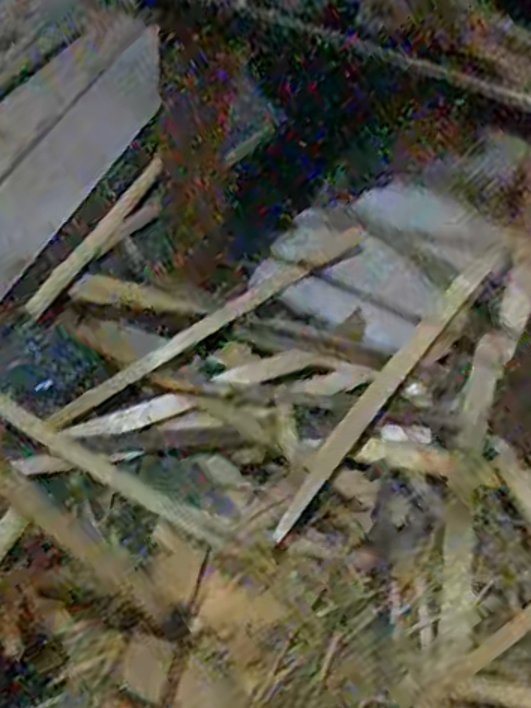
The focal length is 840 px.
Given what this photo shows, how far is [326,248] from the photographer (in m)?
0.79

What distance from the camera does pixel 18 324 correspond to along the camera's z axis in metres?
0.75

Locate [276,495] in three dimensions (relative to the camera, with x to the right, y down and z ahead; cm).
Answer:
(0.9, 11.7, 69.2)

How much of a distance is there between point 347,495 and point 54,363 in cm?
28.0

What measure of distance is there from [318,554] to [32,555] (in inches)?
9.05

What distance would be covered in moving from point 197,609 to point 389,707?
164 mm

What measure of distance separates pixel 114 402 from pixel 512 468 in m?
0.34

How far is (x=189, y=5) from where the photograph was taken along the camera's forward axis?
69.7 cm

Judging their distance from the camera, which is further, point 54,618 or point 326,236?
point 326,236

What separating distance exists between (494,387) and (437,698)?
29.4cm

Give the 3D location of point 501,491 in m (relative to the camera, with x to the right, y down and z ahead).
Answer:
(0.195, 0.115, 0.714)

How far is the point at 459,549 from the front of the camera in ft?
2.21

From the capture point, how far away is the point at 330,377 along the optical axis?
2.427 feet

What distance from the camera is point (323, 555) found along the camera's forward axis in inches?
25.83

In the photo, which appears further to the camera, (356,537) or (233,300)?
(233,300)

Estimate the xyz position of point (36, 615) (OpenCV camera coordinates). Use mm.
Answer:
(-179, 205, 634)

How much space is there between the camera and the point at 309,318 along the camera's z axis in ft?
2.51

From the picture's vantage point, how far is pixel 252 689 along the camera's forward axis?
0.58m

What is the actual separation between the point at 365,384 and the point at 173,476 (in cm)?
18.0

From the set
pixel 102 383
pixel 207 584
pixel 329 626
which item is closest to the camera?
pixel 329 626

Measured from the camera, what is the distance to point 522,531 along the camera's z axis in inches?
27.43

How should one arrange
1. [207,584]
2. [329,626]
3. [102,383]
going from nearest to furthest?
[329,626] → [207,584] → [102,383]

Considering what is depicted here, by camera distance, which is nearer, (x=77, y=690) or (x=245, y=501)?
(x=77, y=690)
